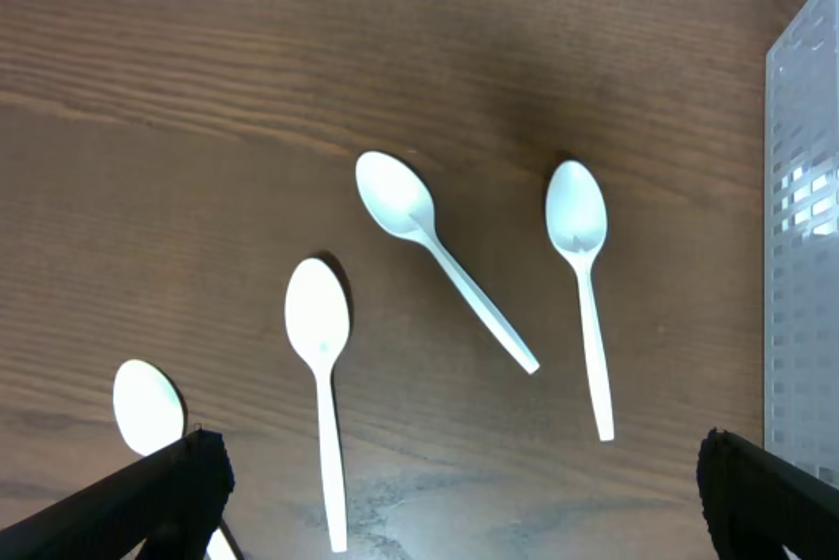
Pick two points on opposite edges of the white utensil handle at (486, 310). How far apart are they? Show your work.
True size ~ 10.3 cm
Edge pixels: (427, 239), (535, 370)
Apparent size = sqrt((535 - 427)**2 + (370 - 239)**2) = 170 px
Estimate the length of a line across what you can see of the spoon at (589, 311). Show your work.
True size ~ 16.9 cm
Edge pixels: (568, 162), (608, 439)
Apparent size = sqrt((608 - 568)**2 + (439 - 162)**2) = 280 px
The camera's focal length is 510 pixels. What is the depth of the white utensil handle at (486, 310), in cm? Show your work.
Depth = focal length * true size / apparent size = 510 * 10.3 / 170 = 30.9 cm
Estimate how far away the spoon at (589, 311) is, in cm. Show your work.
Depth = focal length * true size / apparent size = 510 * 16.9 / 280 = 30.8 cm
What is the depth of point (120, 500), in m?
0.07
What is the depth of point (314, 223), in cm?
32.5
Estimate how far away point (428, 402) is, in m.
0.30
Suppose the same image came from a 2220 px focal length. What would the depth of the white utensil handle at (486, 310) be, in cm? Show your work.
Depth = focal length * true size / apparent size = 2220 * 10.3 / 170 = 134.5 cm
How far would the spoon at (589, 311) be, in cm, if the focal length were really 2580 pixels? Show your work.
Depth = focal length * true size / apparent size = 2580 * 16.9 / 280 = 155.7 cm
